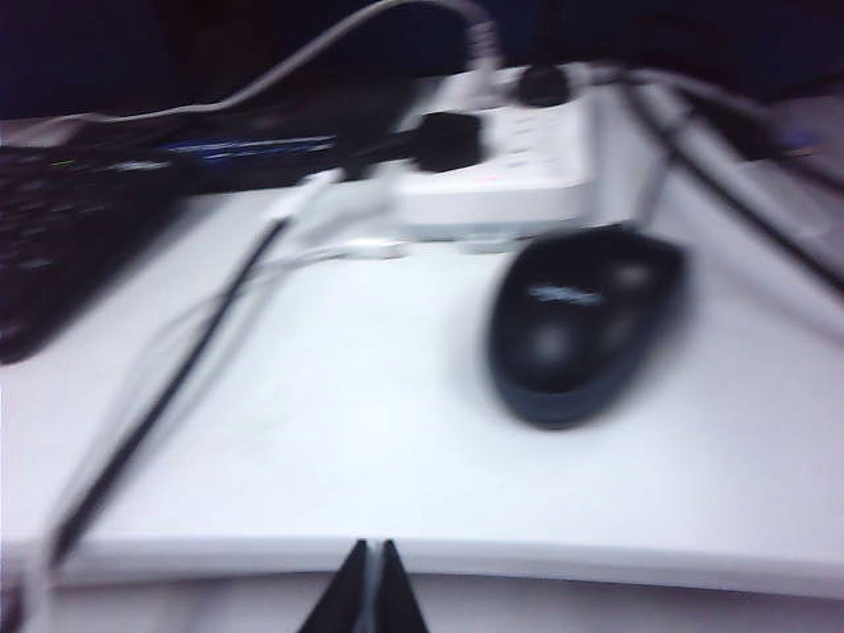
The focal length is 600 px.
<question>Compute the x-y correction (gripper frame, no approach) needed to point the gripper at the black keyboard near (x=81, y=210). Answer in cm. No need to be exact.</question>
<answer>left: 16 cm, then down: 3 cm</answer>
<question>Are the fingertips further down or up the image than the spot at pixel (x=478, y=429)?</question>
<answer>down</answer>
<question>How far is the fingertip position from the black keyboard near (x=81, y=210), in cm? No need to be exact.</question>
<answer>27 cm</answer>
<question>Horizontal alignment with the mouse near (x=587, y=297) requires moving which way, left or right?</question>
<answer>right</answer>
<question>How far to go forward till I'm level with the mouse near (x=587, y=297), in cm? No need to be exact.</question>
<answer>10 cm</answer>
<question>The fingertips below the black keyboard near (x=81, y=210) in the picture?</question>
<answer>yes</answer>
